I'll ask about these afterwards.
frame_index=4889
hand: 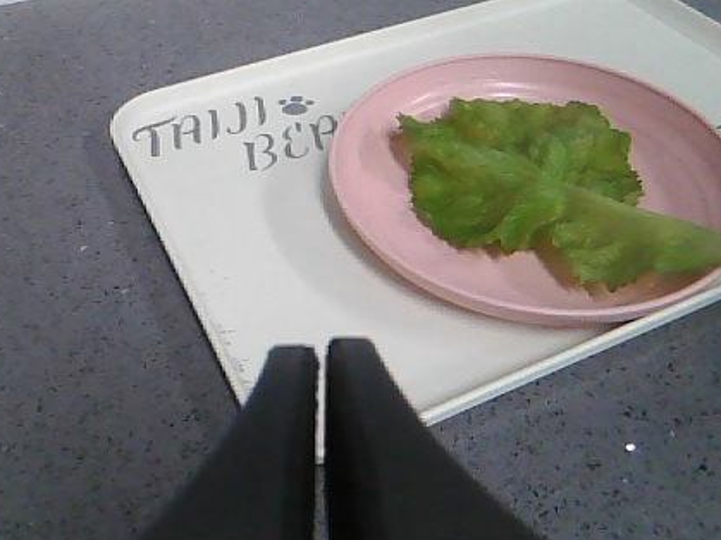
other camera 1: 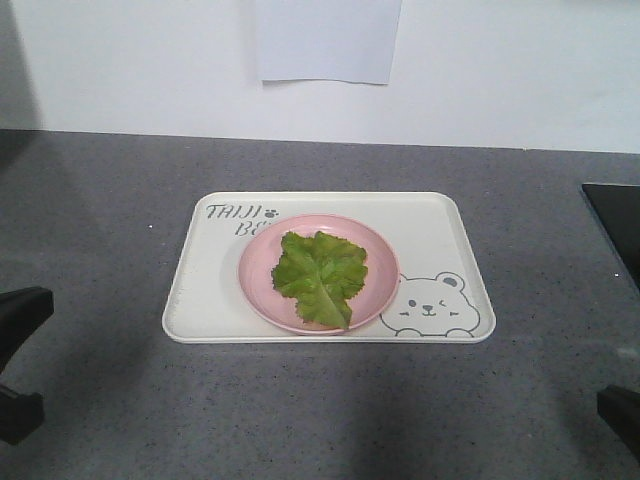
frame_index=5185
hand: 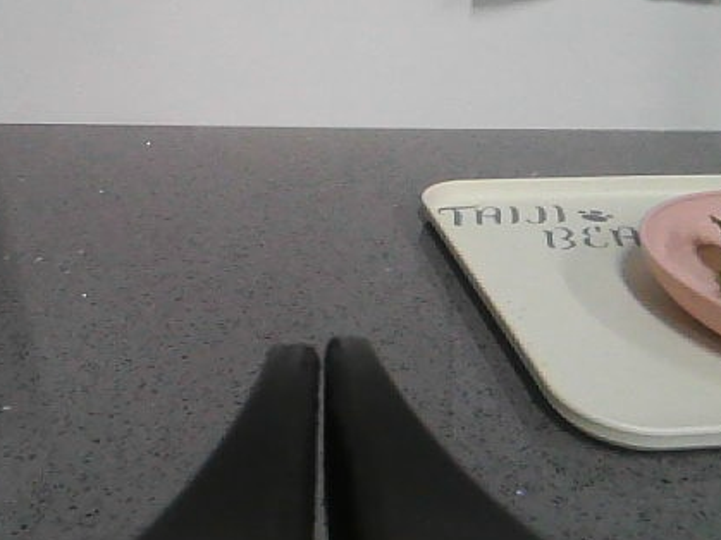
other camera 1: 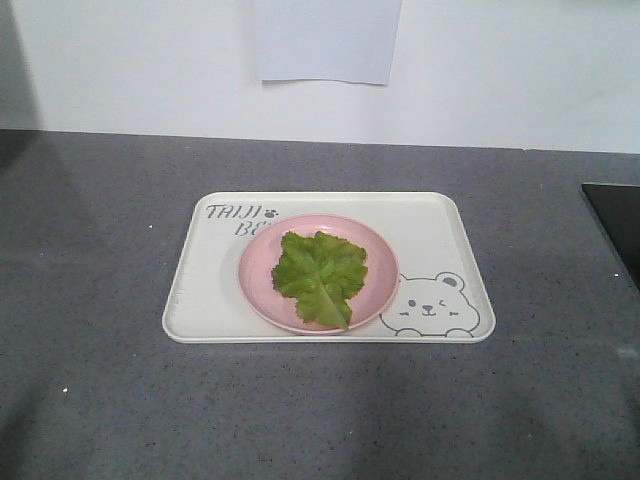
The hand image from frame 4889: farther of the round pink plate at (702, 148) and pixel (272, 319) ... The round pink plate at (702, 148)
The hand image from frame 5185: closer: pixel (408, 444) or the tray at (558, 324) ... Pixel (408, 444)
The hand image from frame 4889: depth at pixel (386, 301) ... 38.9 cm
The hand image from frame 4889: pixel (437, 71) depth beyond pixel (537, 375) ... 12.9 cm
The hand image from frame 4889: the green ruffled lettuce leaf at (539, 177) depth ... 41.0 cm
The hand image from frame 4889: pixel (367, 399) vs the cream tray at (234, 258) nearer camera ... Pixel (367, 399)
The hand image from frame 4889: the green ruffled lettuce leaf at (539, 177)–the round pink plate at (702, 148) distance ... 9.7 cm
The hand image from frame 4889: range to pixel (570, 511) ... 32.3 cm
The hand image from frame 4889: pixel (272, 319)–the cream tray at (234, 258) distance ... 4.4 cm
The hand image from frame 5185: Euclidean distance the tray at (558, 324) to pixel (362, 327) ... 9.2 cm
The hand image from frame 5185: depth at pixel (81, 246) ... 46.2 cm
